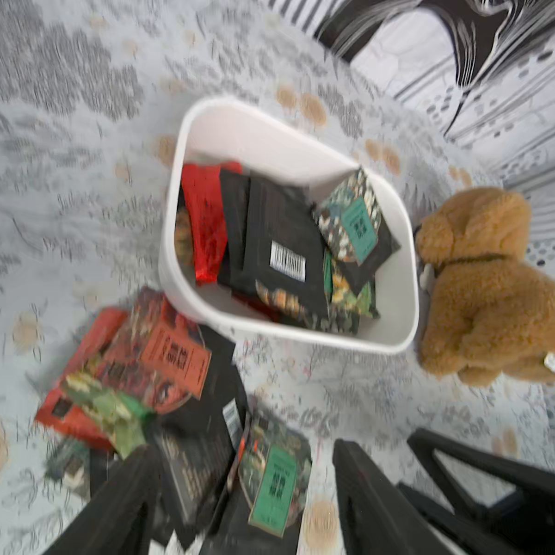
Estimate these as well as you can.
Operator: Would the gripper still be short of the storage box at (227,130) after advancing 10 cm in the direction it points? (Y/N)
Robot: Y
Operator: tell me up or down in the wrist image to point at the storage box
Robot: up
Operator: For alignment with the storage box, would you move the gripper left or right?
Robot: left
